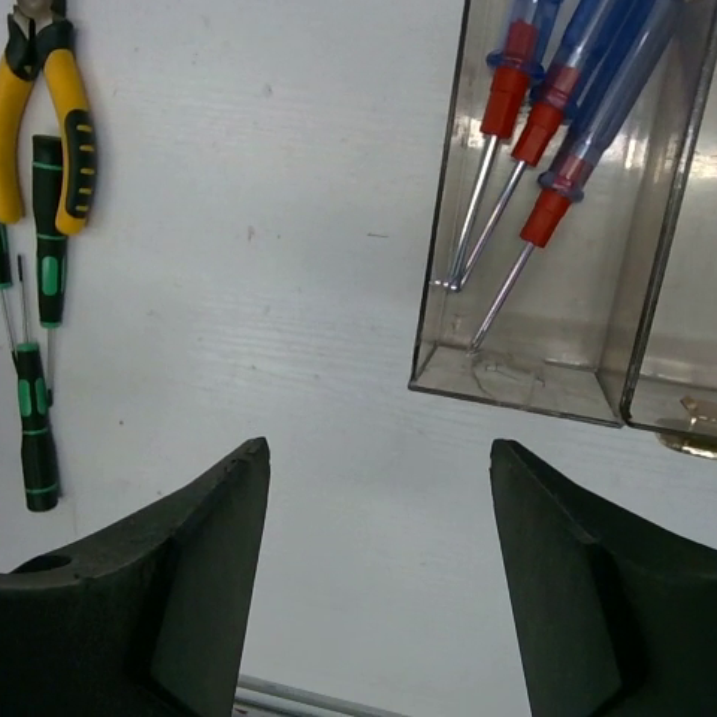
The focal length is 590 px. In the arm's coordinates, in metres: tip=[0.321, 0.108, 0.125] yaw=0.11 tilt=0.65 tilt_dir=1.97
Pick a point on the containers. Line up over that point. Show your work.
Containers: at (602, 380)
Spot straight below the gripper: (431, 364)
Error right in the picture: about 0.072 m
Error up in the picture: about -0.009 m
Picture right, in the arm's axes = (cos(yaw), sin(yaw)) = (cos(0.11), sin(0.11)) = (0.994, 0.110)
Picture up, in the arm's axes = (-sin(yaw), cos(yaw)) = (-0.110, 0.994)
Move = error right * picture right + error up * picture up = 0.072 * (0.994, 0.110) + (-0.009) * (-0.110, 0.994) = (0.073, -0.001) m
New position = tip + move = (0.321, 0.108) + (0.073, -0.001) = (0.394, 0.107) m
Distance to move = sqrt(0.073^2 + (-0.001)^2) = 0.073 m
Lined up before moving (within 0.02 m)? 0.073 >= 0.02, so no
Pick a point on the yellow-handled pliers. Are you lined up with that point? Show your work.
Yellow-handled pliers: at (66, 99)
Spot straight below the gripper: (431, 364)
Error right in the picture: about -0.174 m
Error up in the picture: about 0.117 m
Picture right, in the arm's axes = (cos(yaw), sin(yaw)) = (cos(0.11), sin(0.11)) = (0.994, 0.110)
Picture up, in the arm's axes = (-sin(yaw), cos(yaw)) = (-0.110, 0.994)
Move = error right * picture right + error up * picture up = -0.174 * (0.994, 0.110) + 0.117 * (-0.110, 0.994) = (-0.186, 0.097) m
New position = tip + move = (0.321, 0.108) + (-0.186, 0.097) = (0.135, 0.205) m
Distance to move = sqrt((-0.186)^2 + 0.097^2) = 0.210 m
Lined up (within 0.02 m)? 0.210 >= 0.02, so no
